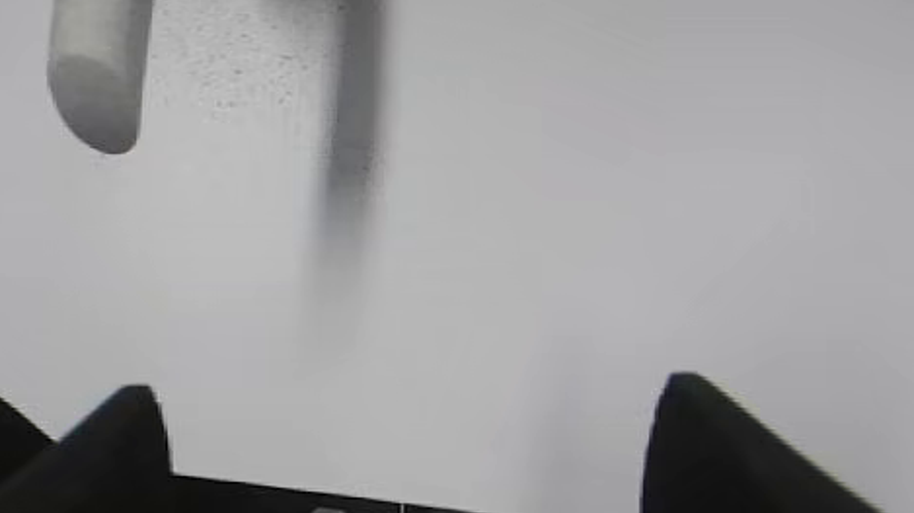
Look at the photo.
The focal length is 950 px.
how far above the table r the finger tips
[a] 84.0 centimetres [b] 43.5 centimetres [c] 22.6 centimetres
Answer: [c]
